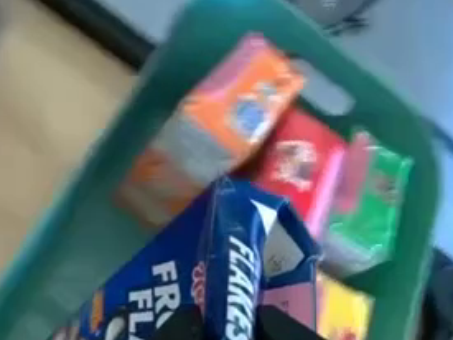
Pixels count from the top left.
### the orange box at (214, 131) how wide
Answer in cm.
4.0 centimetres

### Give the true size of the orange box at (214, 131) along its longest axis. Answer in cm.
12.8 centimetres

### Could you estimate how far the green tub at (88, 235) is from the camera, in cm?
33.7 centimetres

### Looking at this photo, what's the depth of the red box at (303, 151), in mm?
264 millimetres

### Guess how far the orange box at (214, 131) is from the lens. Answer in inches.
10.1 inches

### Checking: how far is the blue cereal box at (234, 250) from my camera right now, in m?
0.104 metres

